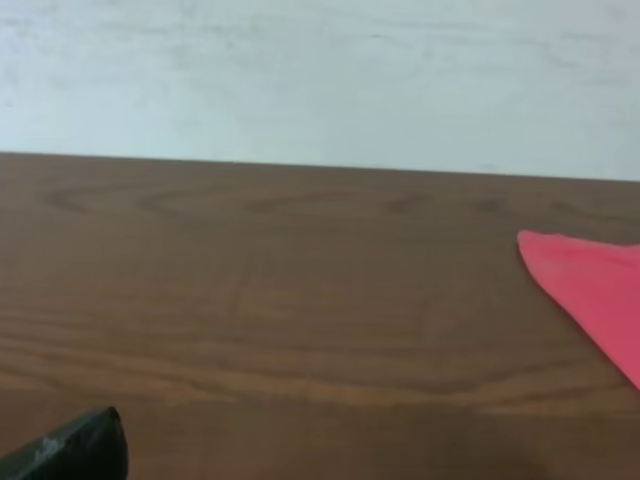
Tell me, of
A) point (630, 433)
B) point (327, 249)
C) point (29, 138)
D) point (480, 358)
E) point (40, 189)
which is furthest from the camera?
point (29, 138)

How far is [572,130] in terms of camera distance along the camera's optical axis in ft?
1.779

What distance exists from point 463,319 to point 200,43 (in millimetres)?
376

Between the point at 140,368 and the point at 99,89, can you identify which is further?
the point at 99,89

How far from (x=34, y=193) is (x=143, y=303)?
0.779 feet

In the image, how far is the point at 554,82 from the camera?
1.717ft

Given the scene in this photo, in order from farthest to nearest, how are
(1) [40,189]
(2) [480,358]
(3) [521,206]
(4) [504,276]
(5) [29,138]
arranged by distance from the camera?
(5) [29,138], (1) [40,189], (3) [521,206], (4) [504,276], (2) [480,358]

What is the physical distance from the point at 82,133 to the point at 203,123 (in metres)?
0.135

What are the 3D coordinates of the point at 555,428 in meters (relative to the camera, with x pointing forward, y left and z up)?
(0.296, -0.133, -0.107)

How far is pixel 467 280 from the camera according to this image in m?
0.422

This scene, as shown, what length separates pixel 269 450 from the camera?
0.297 m

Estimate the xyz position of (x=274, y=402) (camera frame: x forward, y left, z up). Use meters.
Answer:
(0.325, 0.025, -0.094)

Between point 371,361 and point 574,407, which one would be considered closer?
point 574,407

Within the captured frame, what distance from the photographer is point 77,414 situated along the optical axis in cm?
32.5

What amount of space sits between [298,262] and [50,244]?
0.209m

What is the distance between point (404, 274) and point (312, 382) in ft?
0.433

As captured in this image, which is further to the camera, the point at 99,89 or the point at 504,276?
the point at 99,89

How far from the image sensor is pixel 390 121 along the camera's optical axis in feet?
1.863

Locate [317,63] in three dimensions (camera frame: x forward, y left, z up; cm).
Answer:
(55.2, 0.1, 17.4)

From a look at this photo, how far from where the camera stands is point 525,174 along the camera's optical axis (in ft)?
1.877

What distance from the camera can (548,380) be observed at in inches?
12.86

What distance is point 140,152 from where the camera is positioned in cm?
63.1

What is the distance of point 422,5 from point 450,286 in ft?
0.892
